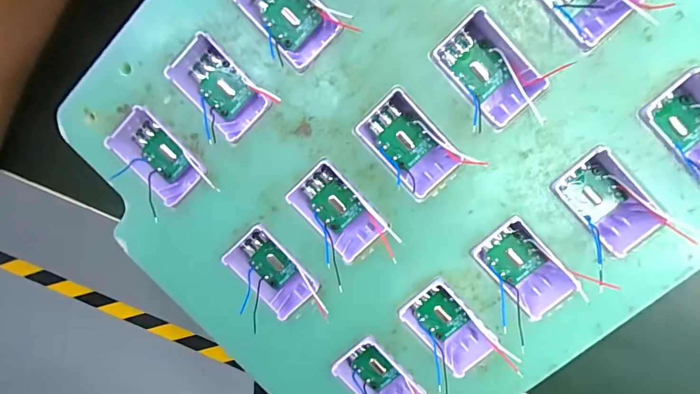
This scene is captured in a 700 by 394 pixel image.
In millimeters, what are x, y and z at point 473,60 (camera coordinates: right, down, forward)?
(40, -44, 115)

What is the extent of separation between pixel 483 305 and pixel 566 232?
1.38 inches

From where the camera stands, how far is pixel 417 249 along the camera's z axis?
0.388ft

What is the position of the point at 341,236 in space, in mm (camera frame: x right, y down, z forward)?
(-3, 14, 129)

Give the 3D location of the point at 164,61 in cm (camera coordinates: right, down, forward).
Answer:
(-6.0, -4.4, 11.6)

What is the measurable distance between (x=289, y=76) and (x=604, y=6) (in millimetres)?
98

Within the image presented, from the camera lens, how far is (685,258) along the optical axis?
11.2 centimetres

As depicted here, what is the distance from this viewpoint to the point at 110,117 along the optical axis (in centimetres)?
12.0

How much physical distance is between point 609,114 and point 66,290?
134.7 centimetres

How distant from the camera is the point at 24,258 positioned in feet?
3.303

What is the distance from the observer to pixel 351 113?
0.114 metres

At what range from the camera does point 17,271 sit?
3.281 feet

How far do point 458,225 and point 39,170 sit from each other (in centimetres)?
19.0

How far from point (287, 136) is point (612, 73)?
0.325 ft

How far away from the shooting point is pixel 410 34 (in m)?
0.108

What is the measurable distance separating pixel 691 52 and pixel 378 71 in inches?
3.51

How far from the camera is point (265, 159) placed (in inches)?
4.65

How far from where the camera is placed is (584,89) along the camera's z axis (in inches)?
4.19
